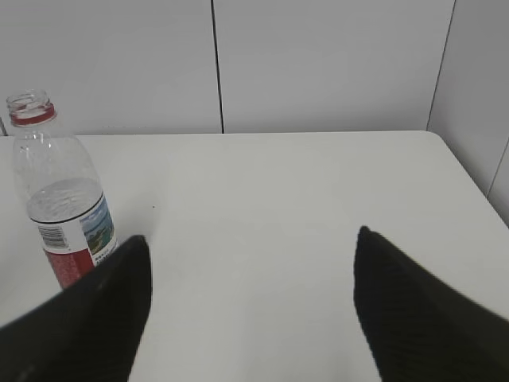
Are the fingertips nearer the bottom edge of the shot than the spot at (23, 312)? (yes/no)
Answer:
No.
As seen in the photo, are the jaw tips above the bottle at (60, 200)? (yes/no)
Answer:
No.
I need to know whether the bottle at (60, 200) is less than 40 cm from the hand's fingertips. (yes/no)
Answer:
Yes.
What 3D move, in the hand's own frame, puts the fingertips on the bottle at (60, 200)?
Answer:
15.7 cm to the left, then 8.0 cm down, then 19.4 cm forward.
